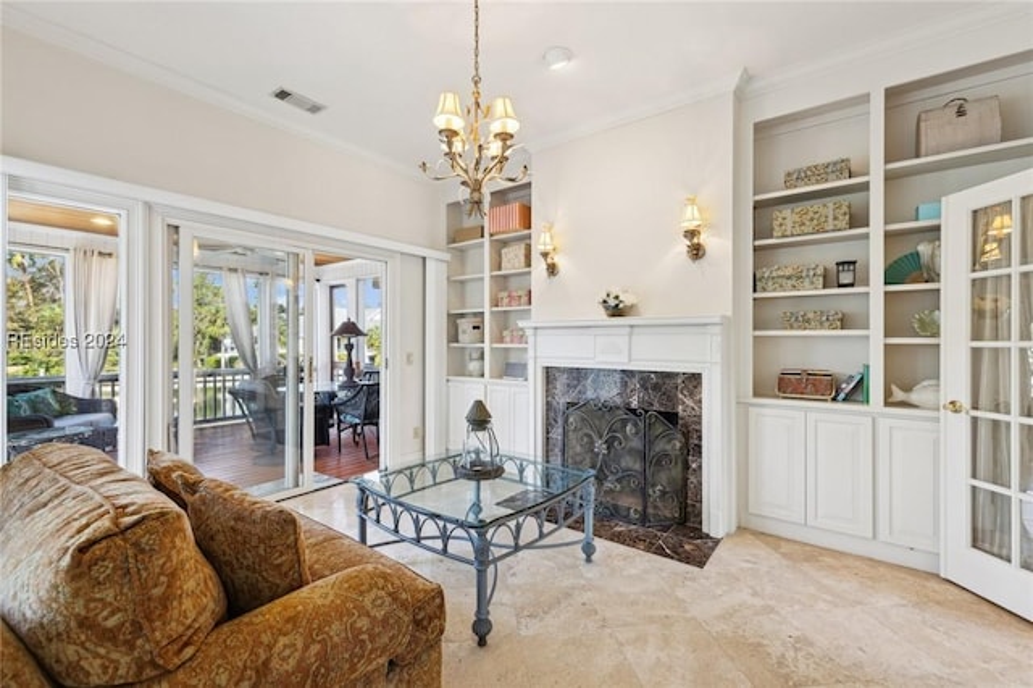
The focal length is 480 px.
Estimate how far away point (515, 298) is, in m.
4.46
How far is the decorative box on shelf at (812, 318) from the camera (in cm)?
308.3
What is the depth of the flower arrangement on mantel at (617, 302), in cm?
350.4
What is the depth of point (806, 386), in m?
3.09
